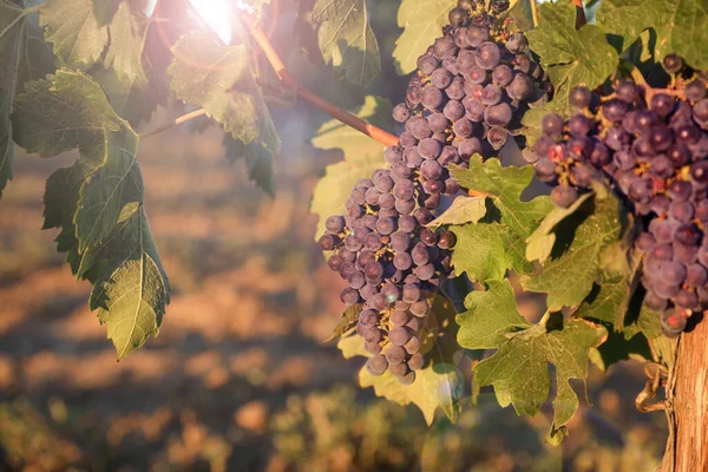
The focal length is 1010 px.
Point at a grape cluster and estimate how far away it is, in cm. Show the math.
Pixel: (388, 267)
Edge pixels: (381, 170), (402, 382)
Span in the image = sqrt((402 - 381)**2 + (382 - 170)**2) = 213 px
Physical span ~ 17.5 cm
Distance = focal length * physical span / span in the image = 1010 * 17.5 / 213 = 83.0 cm
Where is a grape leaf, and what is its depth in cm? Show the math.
Pixel: (528, 353)
Edge pixels: (466, 299), (577, 398)
Span in the image = sqrt((577 - 466)**2 + (398 - 299)**2) = 149 px
Physical span ~ 11.3 cm
Distance = focal length * physical span / span in the image = 1010 * 11.3 / 149 = 76.6 cm
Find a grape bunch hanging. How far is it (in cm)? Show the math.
Pixel: (644, 178)
Edge pixels: (611, 93), (696, 310)
Span in the image = sqrt((696 - 611)**2 + (310 - 93)**2) = 233 px
Physical span ~ 14.9 cm
Distance = focal length * physical span / span in the image = 1010 * 14.9 / 233 = 64.6 cm
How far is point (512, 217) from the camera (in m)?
0.744
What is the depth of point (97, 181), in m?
0.821
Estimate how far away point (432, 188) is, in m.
0.807
